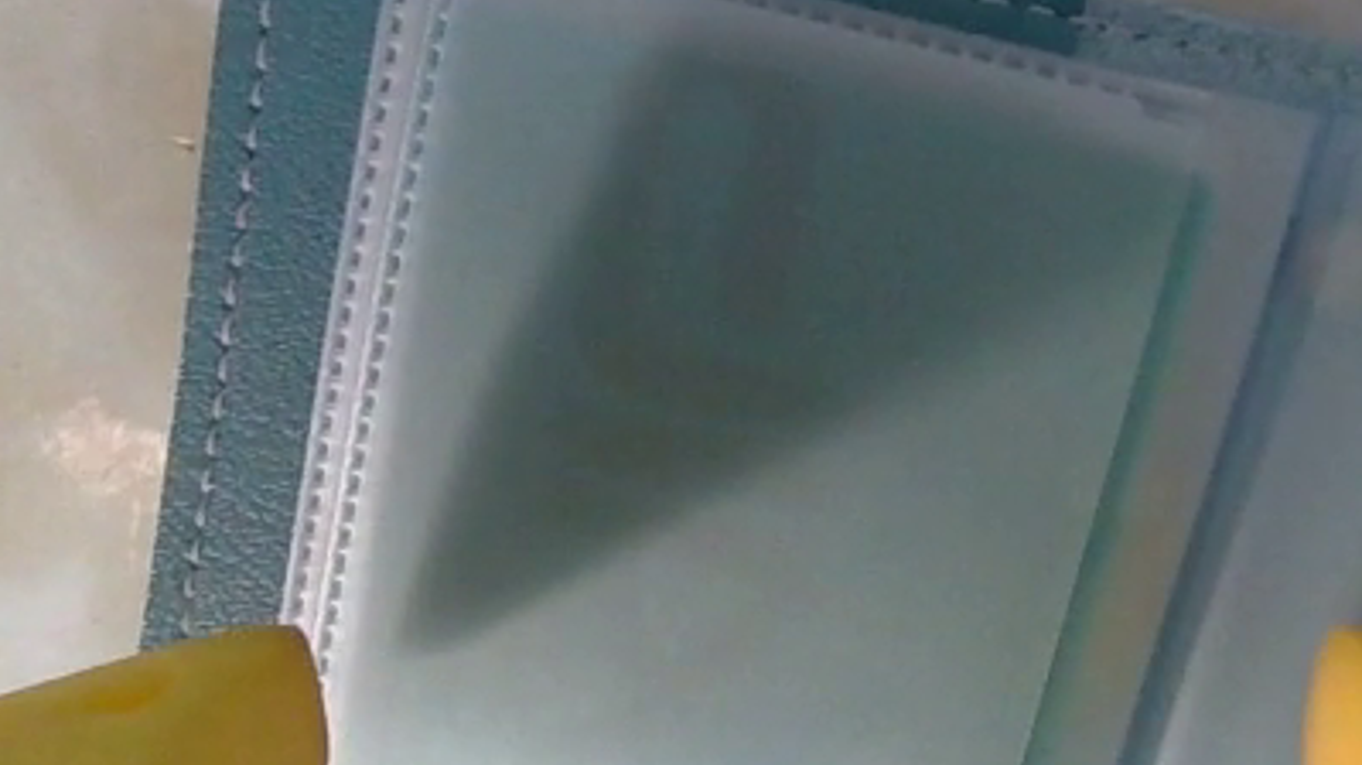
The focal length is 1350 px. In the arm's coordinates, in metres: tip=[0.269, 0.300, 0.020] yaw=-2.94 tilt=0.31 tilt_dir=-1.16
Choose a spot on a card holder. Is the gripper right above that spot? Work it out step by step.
Card holder: pixel (230, 244)
Spot straight below the gripper: (820, 679)
Gap right in the image ≈ -0.043 m
Gap up in the image ≈ 0.031 m
Image right, in the arm's axes = (cos(yaw), sin(yaw)) = (cos(-2.94), sin(-2.94)) = (-0.980, -0.200)
Image up, in the arm's axes = (-sin(yaw), cos(yaw)) = (0.200, -0.980)
Move = gap right * image right + gap up * image up = -0.043 * (-0.980, -0.200) + 0.031 * (0.200, -0.980) = (0.048, -0.022) m
New position = tip + move = (0.269, 0.300) + (0.048, -0.022) = (0.317, 0.278) m
Distance to move = sqrt(0.048^2 + (-0.022)^2) = 0.053 m
Lined up (within 0.02 m)? 0.053 >= 0.02, so no
